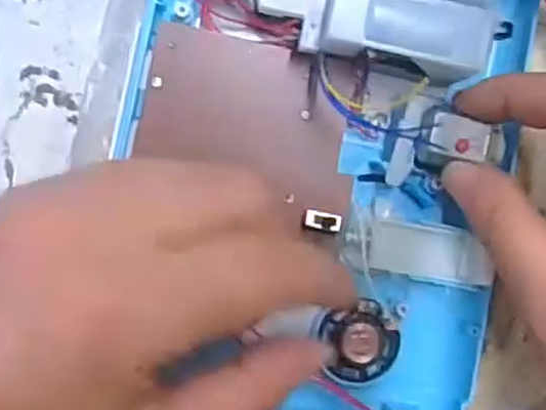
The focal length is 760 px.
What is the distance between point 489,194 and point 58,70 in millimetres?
165

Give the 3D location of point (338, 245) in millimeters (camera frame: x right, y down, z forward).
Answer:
(22, 14, 257)

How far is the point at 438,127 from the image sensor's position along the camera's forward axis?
247mm

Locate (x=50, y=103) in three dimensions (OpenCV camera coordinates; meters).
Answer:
(-0.084, -0.039, 0.290)

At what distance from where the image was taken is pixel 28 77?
0.941 ft

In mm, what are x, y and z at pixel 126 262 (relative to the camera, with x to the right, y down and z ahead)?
(-32, 13, 169)

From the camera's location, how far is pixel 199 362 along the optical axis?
0.200 meters

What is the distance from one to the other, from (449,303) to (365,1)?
0.353 ft

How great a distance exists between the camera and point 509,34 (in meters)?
0.255

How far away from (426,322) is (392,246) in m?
0.029

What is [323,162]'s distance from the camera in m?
0.257

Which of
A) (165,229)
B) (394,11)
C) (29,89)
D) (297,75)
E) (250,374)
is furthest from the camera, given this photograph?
(29,89)

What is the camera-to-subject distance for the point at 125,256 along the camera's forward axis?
6.68 inches

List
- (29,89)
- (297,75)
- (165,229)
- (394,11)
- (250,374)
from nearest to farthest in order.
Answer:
(165,229) < (250,374) < (394,11) < (297,75) < (29,89)

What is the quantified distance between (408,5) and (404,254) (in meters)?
0.084

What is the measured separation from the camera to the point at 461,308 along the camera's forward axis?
10.34 inches

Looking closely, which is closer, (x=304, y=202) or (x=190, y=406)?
(x=190, y=406)

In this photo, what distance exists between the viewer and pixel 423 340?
0.264m

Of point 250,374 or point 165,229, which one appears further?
point 250,374

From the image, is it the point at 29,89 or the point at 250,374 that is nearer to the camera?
the point at 250,374

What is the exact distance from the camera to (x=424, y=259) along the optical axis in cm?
26.0

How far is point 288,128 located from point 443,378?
0.103 metres
